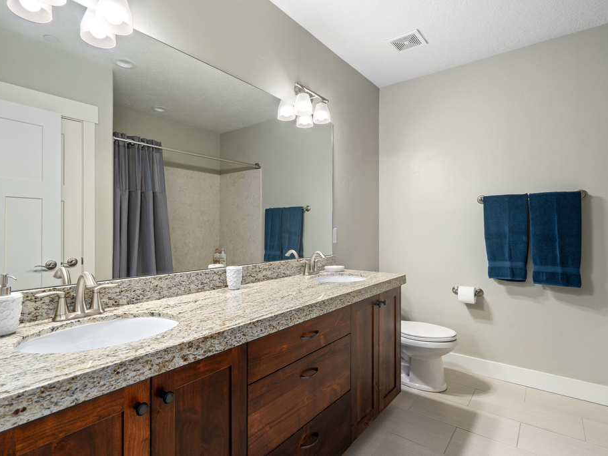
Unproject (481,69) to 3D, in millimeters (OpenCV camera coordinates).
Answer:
(1449, -1297, 2672)

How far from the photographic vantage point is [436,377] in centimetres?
237

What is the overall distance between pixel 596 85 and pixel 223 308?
2819 millimetres

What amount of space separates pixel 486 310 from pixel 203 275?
7.48 ft

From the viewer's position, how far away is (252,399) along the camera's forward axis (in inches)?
40.8

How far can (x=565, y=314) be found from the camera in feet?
7.65

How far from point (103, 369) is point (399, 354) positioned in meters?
1.87

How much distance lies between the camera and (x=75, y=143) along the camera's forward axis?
3.71ft

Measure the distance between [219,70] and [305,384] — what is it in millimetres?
1551

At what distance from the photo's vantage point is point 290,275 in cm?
211

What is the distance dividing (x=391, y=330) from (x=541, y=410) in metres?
1.14

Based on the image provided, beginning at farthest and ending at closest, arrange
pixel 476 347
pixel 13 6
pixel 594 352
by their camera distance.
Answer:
pixel 476 347
pixel 594 352
pixel 13 6

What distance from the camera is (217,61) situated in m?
1.69

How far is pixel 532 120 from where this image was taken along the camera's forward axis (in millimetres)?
2458

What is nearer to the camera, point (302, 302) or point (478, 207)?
point (302, 302)

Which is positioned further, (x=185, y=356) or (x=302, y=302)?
(x=302, y=302)

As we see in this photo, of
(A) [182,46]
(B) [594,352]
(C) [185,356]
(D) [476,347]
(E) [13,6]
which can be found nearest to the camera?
(C) [185,356]

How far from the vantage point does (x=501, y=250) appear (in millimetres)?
2497

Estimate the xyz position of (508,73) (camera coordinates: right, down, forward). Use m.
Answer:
(1.60, -1.21, 2.56)

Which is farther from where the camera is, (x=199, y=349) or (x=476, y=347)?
(x=476, y=347)

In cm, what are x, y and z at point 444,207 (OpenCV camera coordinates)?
(121, -18, 282)

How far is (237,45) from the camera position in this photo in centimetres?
180

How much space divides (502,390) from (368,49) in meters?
2.74
